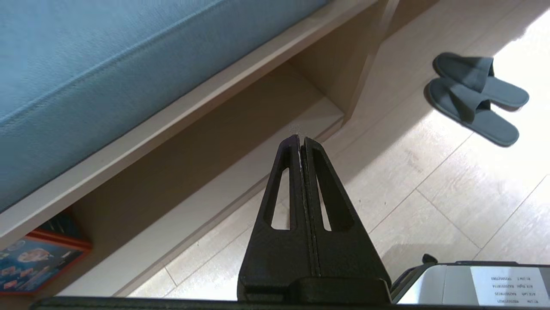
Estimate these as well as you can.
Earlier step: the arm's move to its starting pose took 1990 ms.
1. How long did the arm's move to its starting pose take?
1990 ms
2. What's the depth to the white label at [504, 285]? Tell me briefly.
Along the camera's viewing axis, the white label at [504, 285] is 40 cm out.
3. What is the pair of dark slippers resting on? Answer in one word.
Floor
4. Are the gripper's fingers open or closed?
The gripper's fingers are closed or very nearly closed.
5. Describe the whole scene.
A black gripper points down toward a light floor beside a wooden bench with a blue cushioned top and open space underneath. A pair of dark slippers lies on the floor to the right. Part of a colourful red and blue item can be seen in the open space at the lower left.
